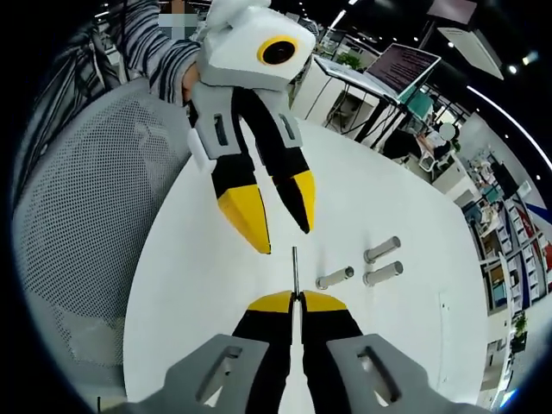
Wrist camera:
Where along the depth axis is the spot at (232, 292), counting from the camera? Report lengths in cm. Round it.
18 cm
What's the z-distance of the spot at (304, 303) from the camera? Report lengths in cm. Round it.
10 cm
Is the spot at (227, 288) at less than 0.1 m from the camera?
No
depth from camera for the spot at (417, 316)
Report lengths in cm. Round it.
24 cm
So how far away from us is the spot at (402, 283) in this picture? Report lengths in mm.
269 mm
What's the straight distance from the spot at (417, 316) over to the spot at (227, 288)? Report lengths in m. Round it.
0.34 m
